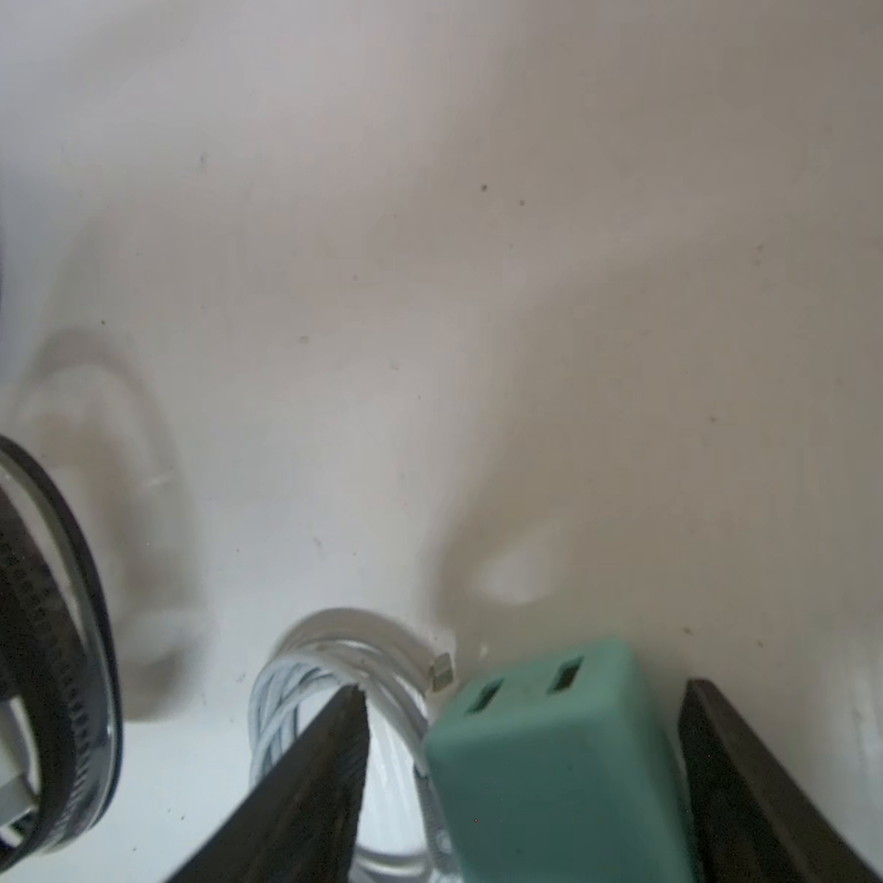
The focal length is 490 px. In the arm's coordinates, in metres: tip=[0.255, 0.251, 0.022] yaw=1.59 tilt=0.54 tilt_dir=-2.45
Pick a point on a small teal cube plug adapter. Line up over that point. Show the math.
Small teal cube plug adapter: at (555, 765)
Going straight down, the gripper lands at: (517, 714)
Error right in the image ≈ 0.012 m
Error up in the image ≈ 0.005 m (as if seen from straight overhead; perspective puts the point's pixel below the landing spot)
Image right, in the arm's axes = (cos(yaw), sin(yaw)) = (cos(1.59), sin(1.59)) = (-0.019, 1.000)
Image up, in the arm's axes = (-sin(yaw), cos(yaw)) = (-1.000, -0.019)
Move = error right × image right + error up × image up = 0.012 × (-0.019, 1.000) + 0.005 × (-1.000, -0.019) = (-0.005, 0.012) m
New position = tip + move = (0.255, 0.251) + (-0.005, 0.012) = (0.250, 0.263) m
Distance to move = √((-0.005)² + 0.012²) = 0.013 m
Lined up already (within 0.02 m)? 0.013 < 0.02, so yes
